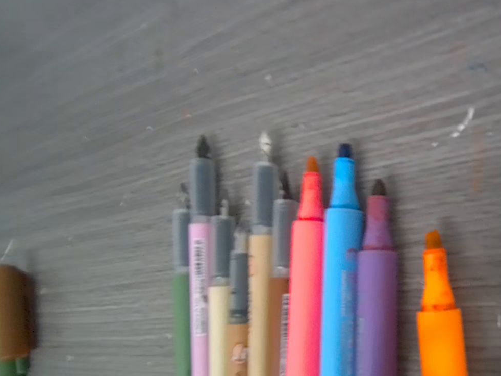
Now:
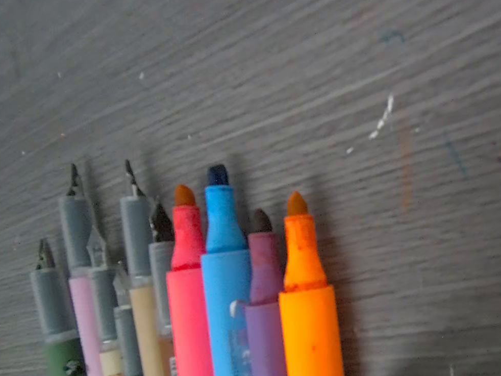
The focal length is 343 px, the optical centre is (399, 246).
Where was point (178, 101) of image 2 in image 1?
[297, 98]
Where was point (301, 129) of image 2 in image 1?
[397, 126]
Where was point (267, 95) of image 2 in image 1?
[373, 99]
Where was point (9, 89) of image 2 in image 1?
[147, 77]
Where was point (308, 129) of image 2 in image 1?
[403, 126]
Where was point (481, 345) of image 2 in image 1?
out of view
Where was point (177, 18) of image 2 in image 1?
[307, 38]
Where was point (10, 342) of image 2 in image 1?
[99, 283]
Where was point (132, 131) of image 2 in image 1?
[252, 118]
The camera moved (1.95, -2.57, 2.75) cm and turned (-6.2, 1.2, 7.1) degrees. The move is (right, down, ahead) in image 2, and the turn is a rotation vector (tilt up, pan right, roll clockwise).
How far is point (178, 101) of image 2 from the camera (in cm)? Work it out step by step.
Match in image 1: (297, 98)
Lens distortion: small, but non-square pixels can throw off triangulation
Depth by eye ≈ 12.2 cm
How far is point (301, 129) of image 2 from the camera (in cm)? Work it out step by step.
Match in image 1: (397, 126)
Lens distortion: small, but non-square pixels can throw off triangulation
Depth by eye ≈ 10.4 cm
